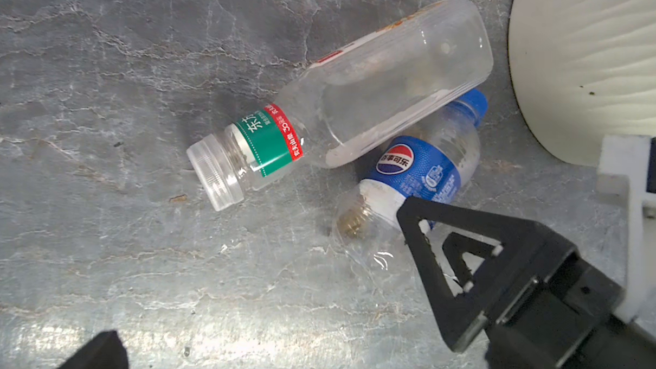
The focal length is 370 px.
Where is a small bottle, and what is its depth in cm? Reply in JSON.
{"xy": [402, 70], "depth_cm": 22.7}
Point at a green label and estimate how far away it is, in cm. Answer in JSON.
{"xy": [265, 135], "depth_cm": 20.8}
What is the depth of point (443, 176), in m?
0.24
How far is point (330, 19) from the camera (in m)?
0.28
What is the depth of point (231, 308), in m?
0.25
